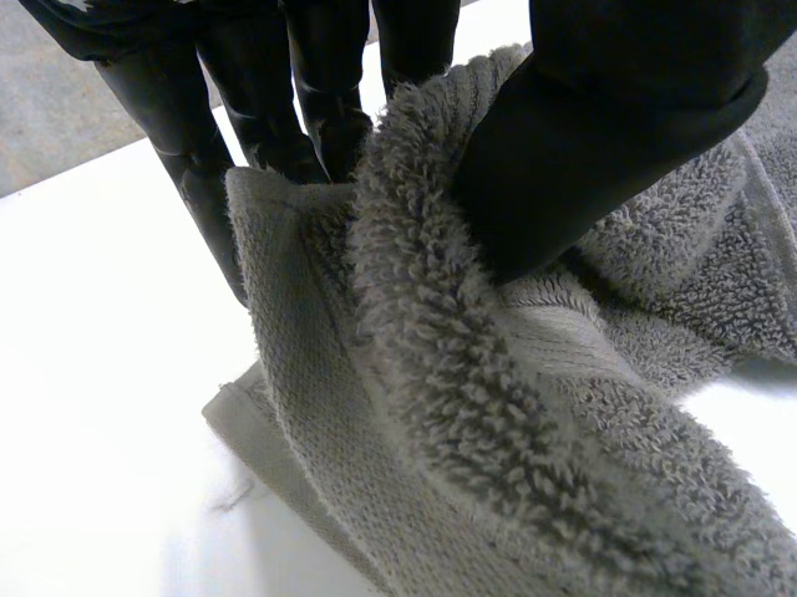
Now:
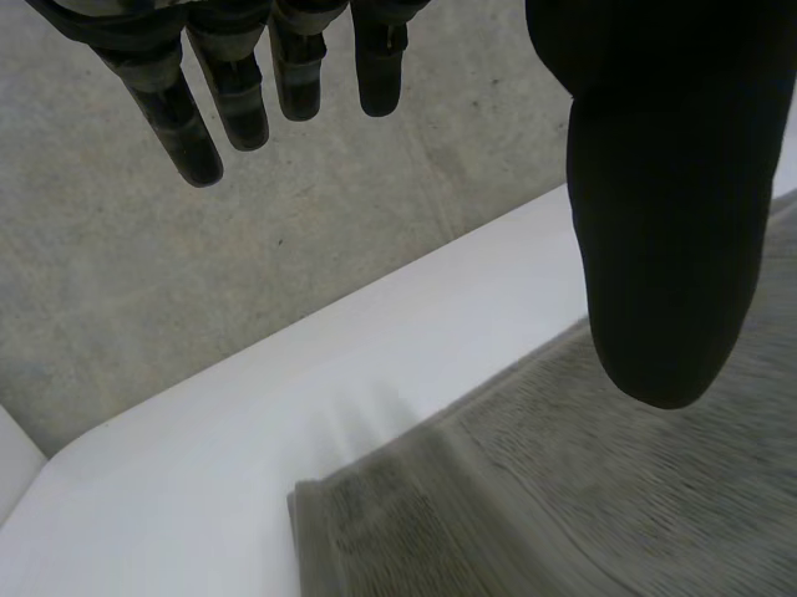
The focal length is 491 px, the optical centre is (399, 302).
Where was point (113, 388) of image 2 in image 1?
[21, 158]
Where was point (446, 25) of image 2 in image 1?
out of view
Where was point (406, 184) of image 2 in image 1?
out of view
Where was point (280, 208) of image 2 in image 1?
out of view
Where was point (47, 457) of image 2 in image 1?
out of view
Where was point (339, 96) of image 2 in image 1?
out of view
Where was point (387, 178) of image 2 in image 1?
out of view
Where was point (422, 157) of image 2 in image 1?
out of view
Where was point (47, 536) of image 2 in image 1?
out of view
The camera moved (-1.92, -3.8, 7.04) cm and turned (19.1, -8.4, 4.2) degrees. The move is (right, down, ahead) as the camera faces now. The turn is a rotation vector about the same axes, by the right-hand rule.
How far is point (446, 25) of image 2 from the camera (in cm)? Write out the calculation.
Same point in image 1: out of view, so can't triangulate
Depth by eye ≈ 60.9 cm
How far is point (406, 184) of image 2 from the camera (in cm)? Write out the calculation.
Same point in image 1: out of view, so can't triangulate
Depth by eye ≈ 64.0 cm
